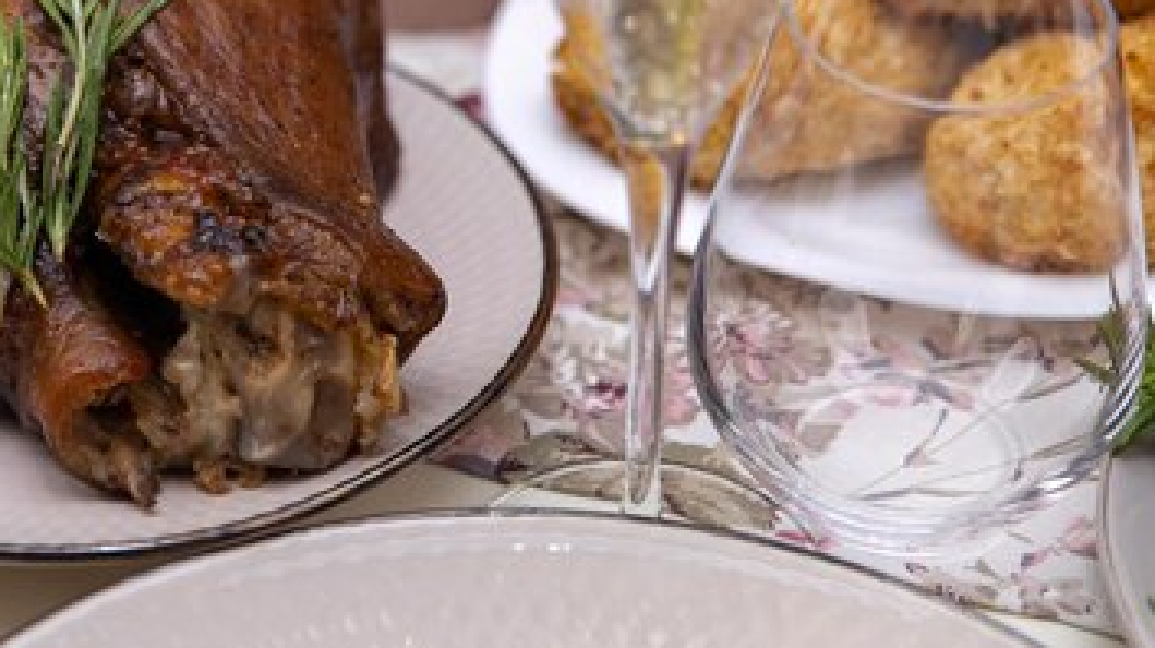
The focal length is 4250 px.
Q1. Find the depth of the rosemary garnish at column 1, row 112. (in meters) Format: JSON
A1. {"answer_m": 0.839}

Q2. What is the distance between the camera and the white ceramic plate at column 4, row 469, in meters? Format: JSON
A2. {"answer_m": 0.854}

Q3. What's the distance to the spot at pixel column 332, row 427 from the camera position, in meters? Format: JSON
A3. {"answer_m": 0.833}

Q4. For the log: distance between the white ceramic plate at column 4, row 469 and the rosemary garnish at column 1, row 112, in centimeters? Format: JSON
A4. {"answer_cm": 7.4}

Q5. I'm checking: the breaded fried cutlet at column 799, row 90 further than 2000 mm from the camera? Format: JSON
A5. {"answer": false}

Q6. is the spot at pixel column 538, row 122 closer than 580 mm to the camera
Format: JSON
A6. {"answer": false}

